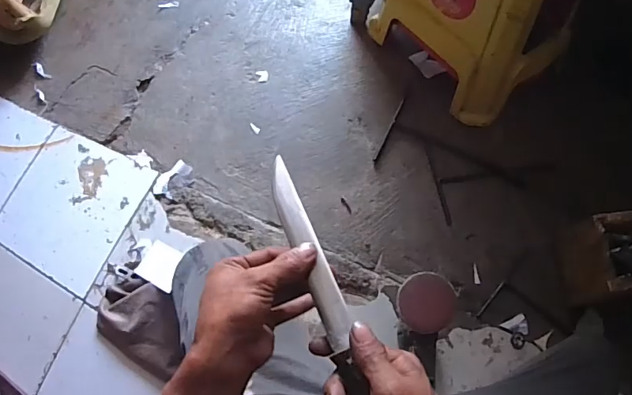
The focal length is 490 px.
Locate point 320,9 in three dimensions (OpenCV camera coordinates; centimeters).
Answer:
(1.5, -45.2, 110.4)

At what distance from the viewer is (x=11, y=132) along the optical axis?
0.948m

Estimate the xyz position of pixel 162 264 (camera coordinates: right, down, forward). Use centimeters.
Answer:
(-27.8, 12.0, 84.6)

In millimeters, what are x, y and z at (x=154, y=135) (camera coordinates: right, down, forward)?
(-332, -131, 957)

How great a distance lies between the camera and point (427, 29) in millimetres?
910

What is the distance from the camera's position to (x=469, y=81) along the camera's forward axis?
89.9 centimetres

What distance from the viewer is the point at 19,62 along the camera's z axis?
1044 mm

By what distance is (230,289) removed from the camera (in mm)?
373

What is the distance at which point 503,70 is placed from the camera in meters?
0.855

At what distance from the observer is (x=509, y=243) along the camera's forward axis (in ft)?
2.983

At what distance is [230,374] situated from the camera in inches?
14.10

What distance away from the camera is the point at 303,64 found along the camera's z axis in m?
1.042
